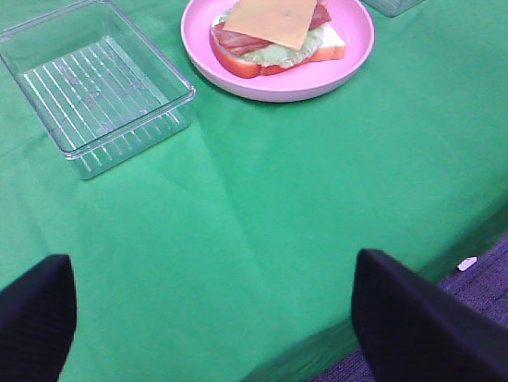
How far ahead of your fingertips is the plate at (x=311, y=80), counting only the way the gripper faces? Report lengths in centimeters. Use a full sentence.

The axial distance from the jaws to the plate at (x=311, y=80) is 38.7 centimeters.

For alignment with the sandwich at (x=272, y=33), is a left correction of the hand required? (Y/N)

N

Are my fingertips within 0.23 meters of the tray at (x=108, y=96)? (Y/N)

N

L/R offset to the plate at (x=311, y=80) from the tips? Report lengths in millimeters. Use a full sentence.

For the fingers to line up with the plate at (x=311, y=80), the hand should shift 112 millimeters to the right.

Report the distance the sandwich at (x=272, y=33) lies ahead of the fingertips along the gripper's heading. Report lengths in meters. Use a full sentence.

In the gripper's forward direction, the gap from the tips to the sandwich at (x=272, y=33) measures 0.407 meters.

